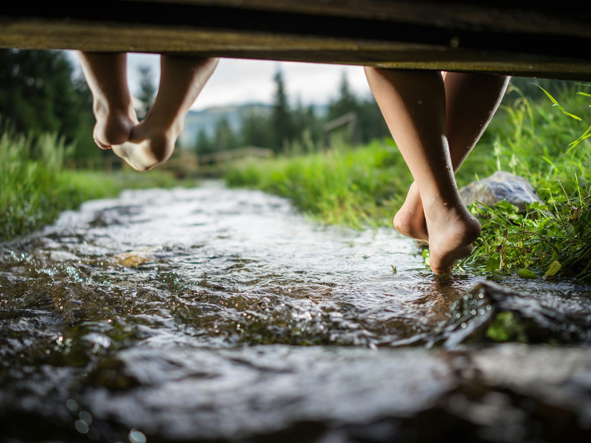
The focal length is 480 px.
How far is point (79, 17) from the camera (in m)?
0.787
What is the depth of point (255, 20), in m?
0.810
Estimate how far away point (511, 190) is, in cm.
139.2
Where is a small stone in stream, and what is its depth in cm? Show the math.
Position in the image: (501, 191)
Edges: (460, 189), (536, 192)
Apparent size = sqrt((536 - 460)^2 + (192 - 189)^2) = 76 px
Real size ≈ 23.0 cm
Distance from the camera = focal length * real size / apparent size = 480 * 23.0 / 76 = 145.3 cm
